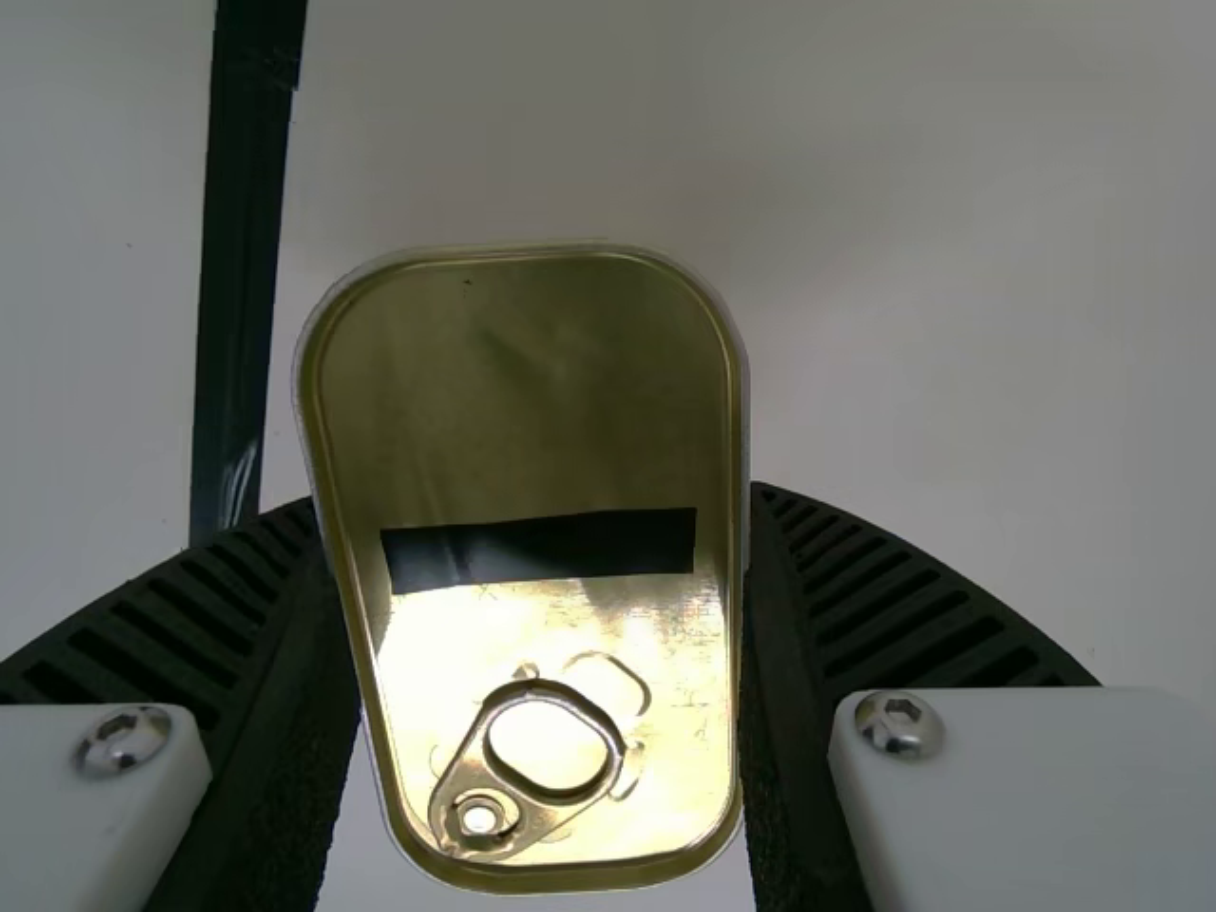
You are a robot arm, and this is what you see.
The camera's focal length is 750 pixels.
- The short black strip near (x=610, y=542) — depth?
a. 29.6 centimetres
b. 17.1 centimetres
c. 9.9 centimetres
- c
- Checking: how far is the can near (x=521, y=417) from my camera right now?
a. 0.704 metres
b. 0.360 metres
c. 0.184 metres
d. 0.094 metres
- d
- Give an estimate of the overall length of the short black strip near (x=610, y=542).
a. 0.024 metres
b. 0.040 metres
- b
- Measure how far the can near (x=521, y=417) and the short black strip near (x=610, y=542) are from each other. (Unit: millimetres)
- 20 millimetres
